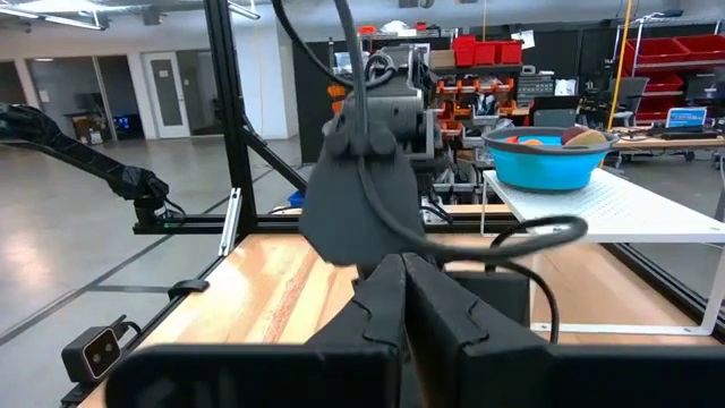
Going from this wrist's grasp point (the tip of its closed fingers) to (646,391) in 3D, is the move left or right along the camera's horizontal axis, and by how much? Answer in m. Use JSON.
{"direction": "right", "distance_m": 0.017}

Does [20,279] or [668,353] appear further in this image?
[20,279]

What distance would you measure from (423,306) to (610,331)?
501 millimetres

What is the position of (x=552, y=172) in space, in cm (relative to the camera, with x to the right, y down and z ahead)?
(27.4, -4.8, 53.1)

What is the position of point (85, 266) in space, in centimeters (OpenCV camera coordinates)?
(-193.1, 42.1, 251.3)

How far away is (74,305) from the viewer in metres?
2.07

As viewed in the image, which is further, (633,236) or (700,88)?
(700,88)

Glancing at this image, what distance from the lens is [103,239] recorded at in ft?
9.80

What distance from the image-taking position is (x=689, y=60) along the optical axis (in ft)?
12.34

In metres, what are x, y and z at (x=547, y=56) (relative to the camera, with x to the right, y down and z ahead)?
(2.159, -1.766, 4.281)

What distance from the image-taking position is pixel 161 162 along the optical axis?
4.45m

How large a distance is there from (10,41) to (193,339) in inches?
235.29

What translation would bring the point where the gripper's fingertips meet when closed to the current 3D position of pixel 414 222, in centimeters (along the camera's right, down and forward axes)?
(1.4, -1.0, 7.2)

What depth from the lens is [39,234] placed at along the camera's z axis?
3155 mm

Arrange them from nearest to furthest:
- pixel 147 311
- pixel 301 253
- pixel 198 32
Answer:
pixel 301 253
pixel 147 311
pixel 198 32

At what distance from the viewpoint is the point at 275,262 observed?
2.258ft

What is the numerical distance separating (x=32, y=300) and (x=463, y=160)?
2725 millimetres

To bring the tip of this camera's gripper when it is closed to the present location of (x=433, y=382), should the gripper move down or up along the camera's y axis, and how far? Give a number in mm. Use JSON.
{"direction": "down", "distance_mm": 17}

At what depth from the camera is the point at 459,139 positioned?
2314 millimetres

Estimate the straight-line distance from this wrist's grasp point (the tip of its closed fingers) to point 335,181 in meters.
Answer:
0.09

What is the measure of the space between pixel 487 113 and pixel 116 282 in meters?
2.54

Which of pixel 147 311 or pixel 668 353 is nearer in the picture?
pixel 668 353

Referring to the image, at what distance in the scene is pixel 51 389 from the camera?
1471 mm

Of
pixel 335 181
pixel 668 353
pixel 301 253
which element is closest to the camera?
pixel 668 353

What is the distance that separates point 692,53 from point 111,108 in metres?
6.86

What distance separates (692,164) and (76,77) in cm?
742.2

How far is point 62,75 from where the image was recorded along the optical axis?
461.9 centimetres
